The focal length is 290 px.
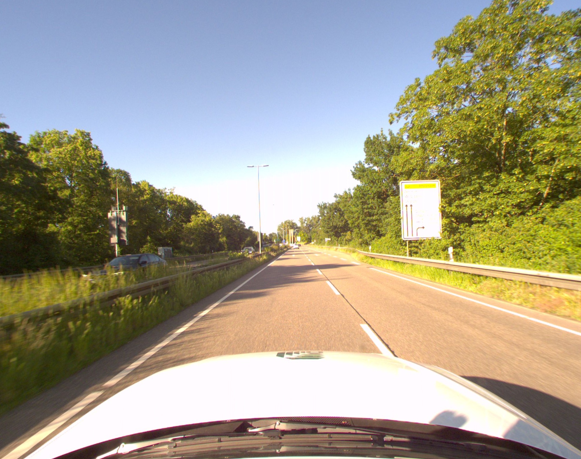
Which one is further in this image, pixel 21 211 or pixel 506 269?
pixel 21 211

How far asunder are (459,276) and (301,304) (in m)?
5.96

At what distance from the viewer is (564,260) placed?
7.06 m

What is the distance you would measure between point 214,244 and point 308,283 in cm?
5160

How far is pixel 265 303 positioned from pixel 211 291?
114 inches

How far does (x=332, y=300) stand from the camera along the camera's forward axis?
298 inches

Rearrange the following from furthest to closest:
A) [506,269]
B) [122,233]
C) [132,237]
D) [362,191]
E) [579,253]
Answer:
1. [362,191]
2. [132,237]
3. [122,233]
4. [579,253]
5. [506,269]

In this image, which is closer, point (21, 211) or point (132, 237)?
point (21, 211)

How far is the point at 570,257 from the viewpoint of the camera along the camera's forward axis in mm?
7140

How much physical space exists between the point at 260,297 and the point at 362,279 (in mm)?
5232

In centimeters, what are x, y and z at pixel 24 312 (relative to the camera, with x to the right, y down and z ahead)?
(-345, 107, 373)

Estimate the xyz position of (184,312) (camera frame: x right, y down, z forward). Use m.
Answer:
(-2.45, 1.88, 6.55)

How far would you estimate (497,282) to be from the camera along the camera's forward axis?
291 inches

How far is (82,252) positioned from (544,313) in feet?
115

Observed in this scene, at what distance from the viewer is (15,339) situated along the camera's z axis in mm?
3264

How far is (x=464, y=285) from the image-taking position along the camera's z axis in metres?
8.82

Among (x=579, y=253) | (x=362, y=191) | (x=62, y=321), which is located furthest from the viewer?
(x=362, y=191)

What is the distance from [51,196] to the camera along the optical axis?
20170mm

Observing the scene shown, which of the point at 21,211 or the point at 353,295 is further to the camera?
the point at 21,211

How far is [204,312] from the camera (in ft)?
21.1

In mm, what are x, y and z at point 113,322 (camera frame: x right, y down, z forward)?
(-3039, 1585, 4889)

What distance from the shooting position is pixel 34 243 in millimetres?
19589

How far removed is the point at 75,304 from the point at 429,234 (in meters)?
15.6
